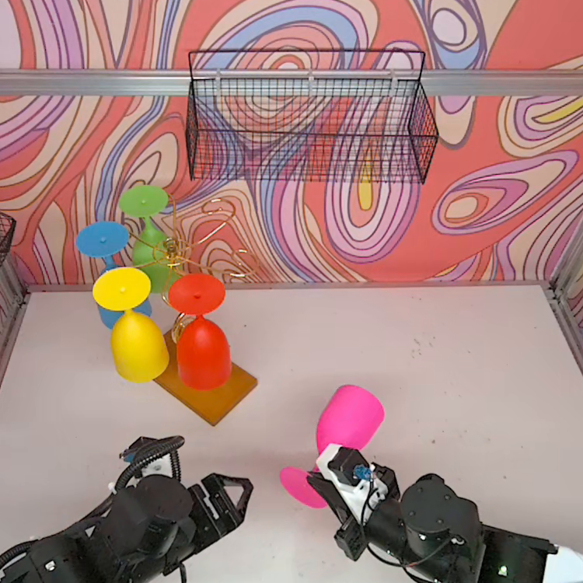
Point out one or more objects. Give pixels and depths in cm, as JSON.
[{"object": "red plastic wine glass", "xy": [204, 358], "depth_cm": 85.1}, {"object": "gold wire glass rack", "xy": [173, 256], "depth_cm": 83.8}, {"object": "green plastic wine glass", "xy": [151, 252], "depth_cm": 83.8}, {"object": "blue plastic wine glass", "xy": [104, 239], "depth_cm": 82.4}, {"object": "wooden rack base board", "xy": [214, 404], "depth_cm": 102.7}, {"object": "yellow plastic wine glass", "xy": [140, 350], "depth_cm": 82.8}]
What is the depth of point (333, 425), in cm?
81.9
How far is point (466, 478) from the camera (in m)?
0.95
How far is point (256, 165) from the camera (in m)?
1.07
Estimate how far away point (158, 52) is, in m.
0.92
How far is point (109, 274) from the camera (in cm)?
77.6
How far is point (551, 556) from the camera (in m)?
0.55
